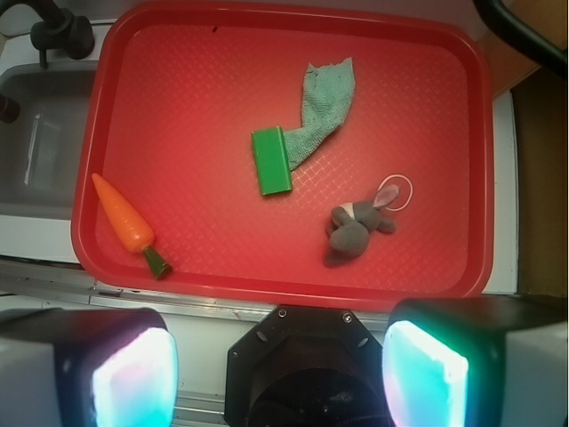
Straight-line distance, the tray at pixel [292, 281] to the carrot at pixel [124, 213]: 176 millimeters.
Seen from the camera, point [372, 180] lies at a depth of 292 millimeters.
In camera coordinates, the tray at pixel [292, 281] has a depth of 285 millimeters.
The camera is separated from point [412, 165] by 294 millimeters.
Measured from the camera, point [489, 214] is 277 millimeters away.
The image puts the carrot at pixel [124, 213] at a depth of 281 millimeters.
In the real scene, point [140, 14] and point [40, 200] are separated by 232 millimeters, point to point.
